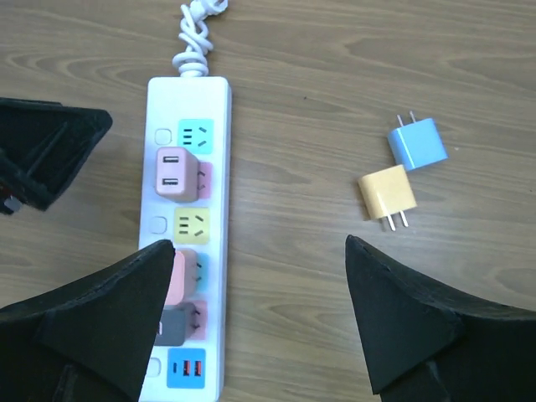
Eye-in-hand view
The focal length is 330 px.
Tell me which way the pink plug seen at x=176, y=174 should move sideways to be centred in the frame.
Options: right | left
right

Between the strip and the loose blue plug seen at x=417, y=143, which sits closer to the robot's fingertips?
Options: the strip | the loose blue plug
the strip

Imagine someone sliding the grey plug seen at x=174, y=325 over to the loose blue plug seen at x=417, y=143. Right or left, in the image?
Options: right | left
right

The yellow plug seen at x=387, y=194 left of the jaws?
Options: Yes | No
No

